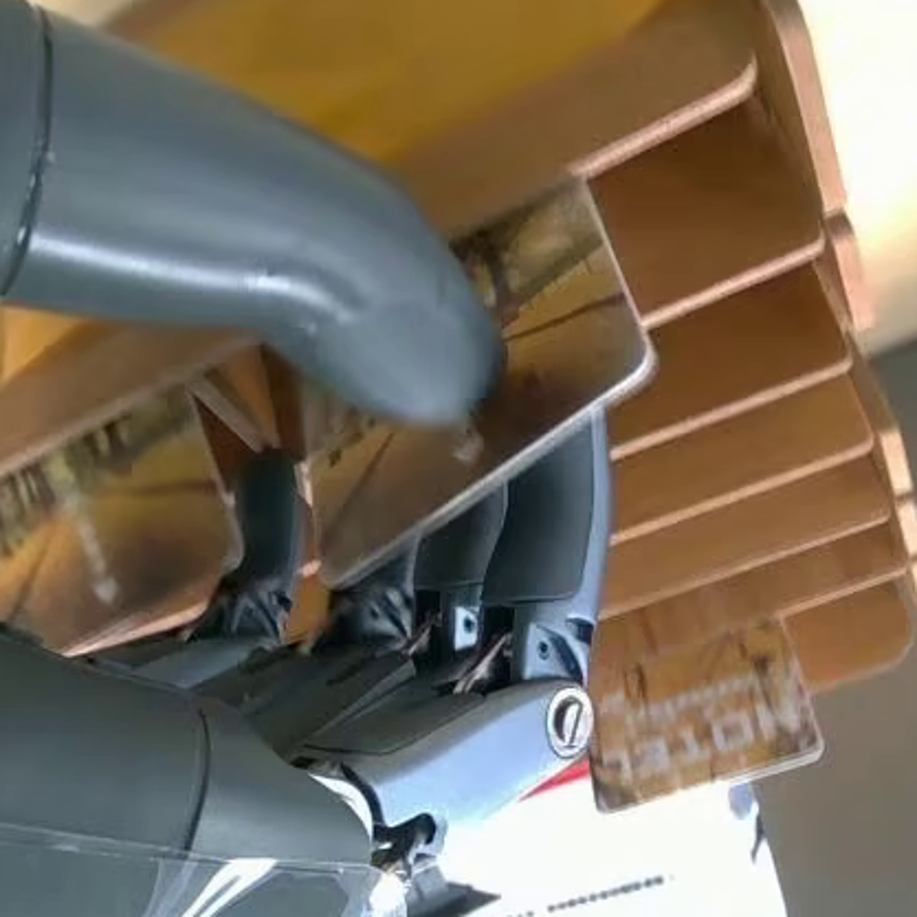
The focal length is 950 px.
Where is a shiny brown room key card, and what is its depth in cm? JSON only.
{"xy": [704, 711], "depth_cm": 22.7}
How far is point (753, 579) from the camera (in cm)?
23.6
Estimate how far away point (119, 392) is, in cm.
15.7
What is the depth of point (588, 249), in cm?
13.8
